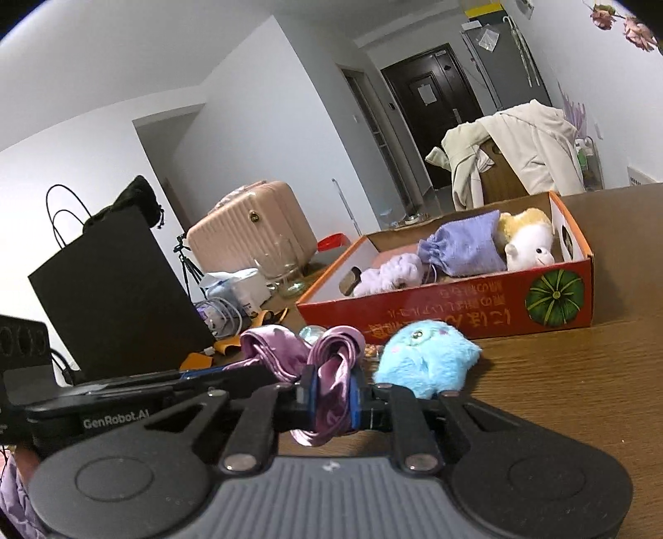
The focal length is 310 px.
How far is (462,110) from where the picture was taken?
3.565m

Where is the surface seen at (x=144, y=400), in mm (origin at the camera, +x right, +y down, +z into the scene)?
(-82, 44, 111)

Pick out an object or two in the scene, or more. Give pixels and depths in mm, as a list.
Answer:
- blue plush (427, 363): 247 mm

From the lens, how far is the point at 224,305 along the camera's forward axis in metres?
0.677

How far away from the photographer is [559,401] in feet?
0.578

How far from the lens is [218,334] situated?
650 millimetres

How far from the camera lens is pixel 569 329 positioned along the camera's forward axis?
0.738ft

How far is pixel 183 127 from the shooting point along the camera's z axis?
323.7cm

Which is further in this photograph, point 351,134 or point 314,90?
point 351,134

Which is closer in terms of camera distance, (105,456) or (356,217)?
(105,456)

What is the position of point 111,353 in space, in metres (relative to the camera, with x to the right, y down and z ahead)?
(-0.381, 0.091, 0.427)

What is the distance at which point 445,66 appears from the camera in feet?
10.729

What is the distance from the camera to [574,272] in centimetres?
19.6

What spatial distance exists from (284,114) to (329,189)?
0.922 m

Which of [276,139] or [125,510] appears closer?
[125,510]

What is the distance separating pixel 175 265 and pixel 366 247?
2.559 meters

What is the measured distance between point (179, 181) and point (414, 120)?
3.596 meters

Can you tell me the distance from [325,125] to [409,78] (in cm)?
230.1
